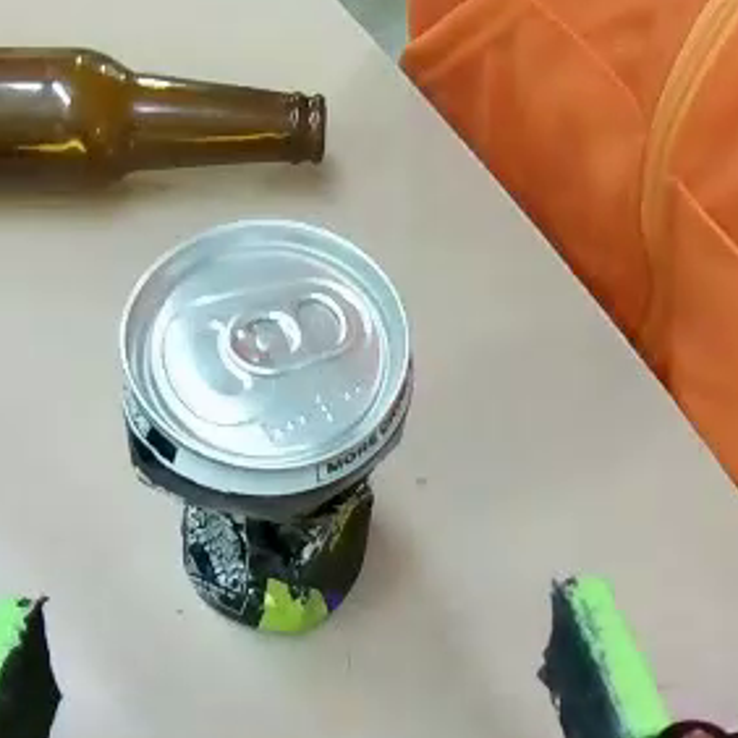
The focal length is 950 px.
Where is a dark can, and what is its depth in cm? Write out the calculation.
Position in the image: (265, 331)
Opposite edges: (129, 426), (401, 426)
Apparent size = 401 - 129 = 272 px
Physical size ≈ 5.0 cm
Depth = focal length · physical size / apparent size = 950 · 5.0 / 272 = 17.5 cm
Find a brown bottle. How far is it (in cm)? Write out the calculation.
Position in the image: (9, 113)
Opposite edges: (63, 49), (64, 180)
Apparent size = √((64 - 63)² + (180 - 49)²) = 131 px
Physical size ≈ 4.8 cm
Depth = focal length · physical size / apparent size = 950 · 4.8 / 131 = 34.8 cm
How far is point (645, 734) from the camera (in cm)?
9.9
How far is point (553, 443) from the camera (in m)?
0.304
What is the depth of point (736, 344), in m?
0.281
